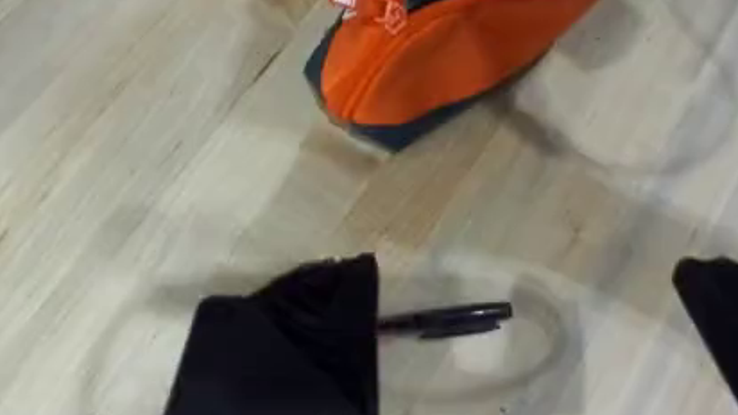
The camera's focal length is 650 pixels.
Q1. How far does the bag near x=466, y=18 lie from the point of view of this shot? Answer in inches. No need to be exact. Answer in a sentence.
A1. The depth of the bag near x=466, y=18 is 12 inches.

Q2. What depth would a depth sensor at the camera report for the black pen near x=443, y=321? Answer in inches. No need to be exact. Answer in a sentence.
A2. In camera coordinates, the black pen near x=443, y=321 has a depth of 14 inches.

Q3. Give me the depth of pixel x=669, y=67. Answer in inches. No need to be exact. Answer in a sentence.
A3. Pixel x=669, y=67 is at a depth of 17 inches.

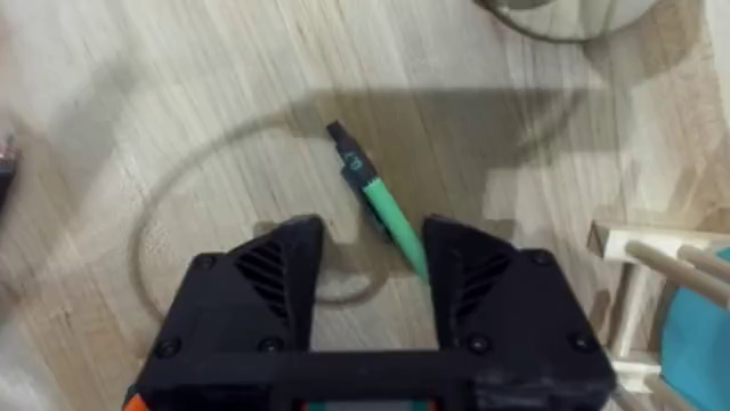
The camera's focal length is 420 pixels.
Q4. How far does the green pen near x=382, y=211 lie from the point of view of this shot? Answer in inches. No need to be exact. Answer in a sentence.
A4. The depth of the green pen near x=382, y=211 is 8 inches.

Q5. What depth would a depth sensor at the camera report for pixel x=332, y=270? Answer in inches. No need to be exact. Answer in a sentence.
A5. In camera coordinates, pixel x=332, y=270 has a depth of 8 inches.

Q6. Give me the depth of pixel x=679, y=373. Answer in inches. No need to be exact. Answer in a sentence.
A6. Pixel x=679, y=373 is at a depth of 8 inches.

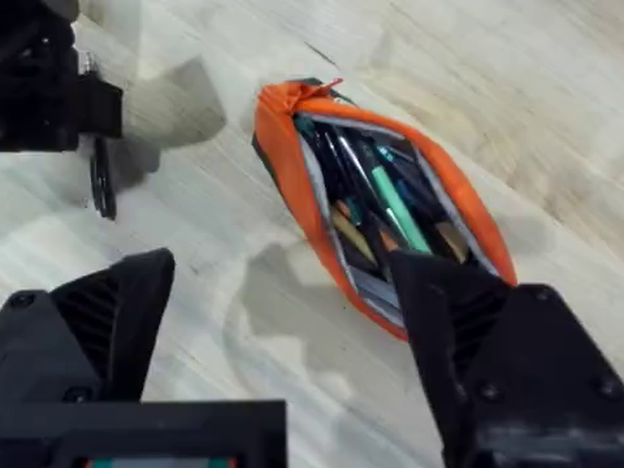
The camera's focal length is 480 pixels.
Q7. How far does the bag near x=286, y=130 lie from the point of view of this shot? Answer in inches. No need to be exact. Answer in a sentence.
A7. The depth of the bag near x=286, y=130 is 12 inches.

Q8. What depth would a depth sensor at the camera report for pixel x=484, y=259? Answer in inches. No need to be exact. Answer in a sentence.
A8. In camera coordinates, pixel x=484, y=259 has a depth of 12 inches.

Q9. Give me the depth of pixel x=388, y=341. Answer in inches. No need to be exact. Answer in a sentence.
A9. Pixel x=388, y=341 is at a depth of 16 inches.

